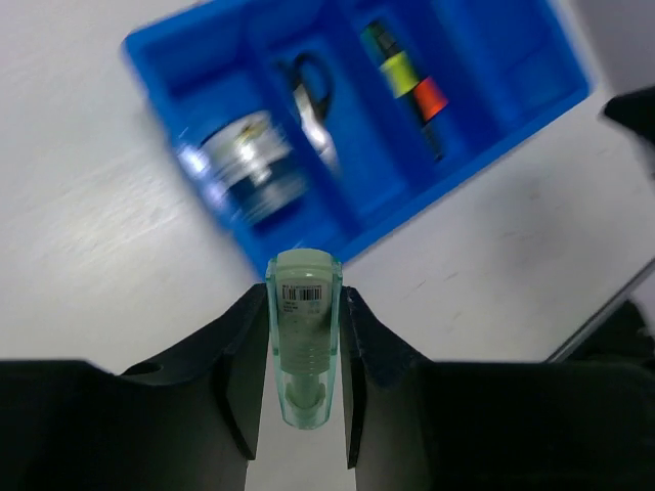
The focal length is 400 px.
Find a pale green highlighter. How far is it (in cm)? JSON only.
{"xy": [303, 276], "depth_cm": 13.4}
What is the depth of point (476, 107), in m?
0.370
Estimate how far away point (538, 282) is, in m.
0.440
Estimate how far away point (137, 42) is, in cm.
24.5
